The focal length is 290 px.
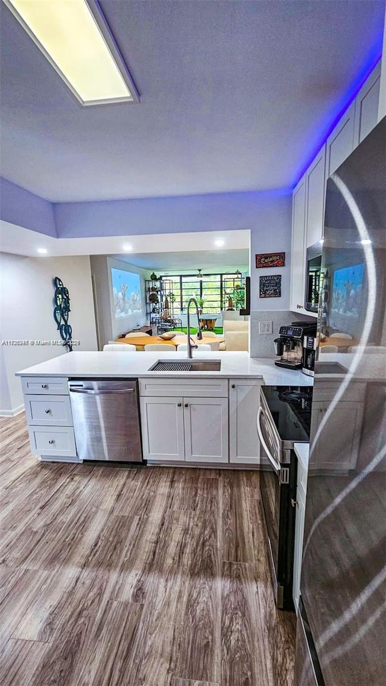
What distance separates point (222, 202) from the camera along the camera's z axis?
271cm

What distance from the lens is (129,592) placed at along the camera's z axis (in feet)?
5.19

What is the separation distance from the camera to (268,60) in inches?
45.1

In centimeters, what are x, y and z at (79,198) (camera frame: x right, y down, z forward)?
(-105, -134, 273)

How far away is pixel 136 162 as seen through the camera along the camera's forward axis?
200cm

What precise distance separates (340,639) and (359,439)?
1.39 ft

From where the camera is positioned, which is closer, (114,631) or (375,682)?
(375,682)

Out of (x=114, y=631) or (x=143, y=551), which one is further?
(x=143, y=551)

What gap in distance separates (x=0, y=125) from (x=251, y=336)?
7.67 feet

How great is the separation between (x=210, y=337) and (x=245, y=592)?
4705 millimetres

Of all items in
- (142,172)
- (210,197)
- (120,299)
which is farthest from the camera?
(120,299)

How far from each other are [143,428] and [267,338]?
1.44 metres

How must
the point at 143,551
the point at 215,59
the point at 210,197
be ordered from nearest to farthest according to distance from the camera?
the point at 215,59, the point at 143,551, the point at 210,197

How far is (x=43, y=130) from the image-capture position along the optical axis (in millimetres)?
1581

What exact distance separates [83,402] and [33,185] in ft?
6.06

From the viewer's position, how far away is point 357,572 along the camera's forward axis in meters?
0.54

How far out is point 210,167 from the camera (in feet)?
6.93

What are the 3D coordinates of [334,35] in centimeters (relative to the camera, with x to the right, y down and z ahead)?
(50, -109, 104)

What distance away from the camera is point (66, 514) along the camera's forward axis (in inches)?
85.3

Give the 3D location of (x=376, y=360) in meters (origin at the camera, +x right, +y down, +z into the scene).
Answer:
(0.31, 0.03, 0.50)

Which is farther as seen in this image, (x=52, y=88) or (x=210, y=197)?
(x=210, y=197)

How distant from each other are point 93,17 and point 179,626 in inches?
96.1

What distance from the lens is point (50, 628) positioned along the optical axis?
1416mm
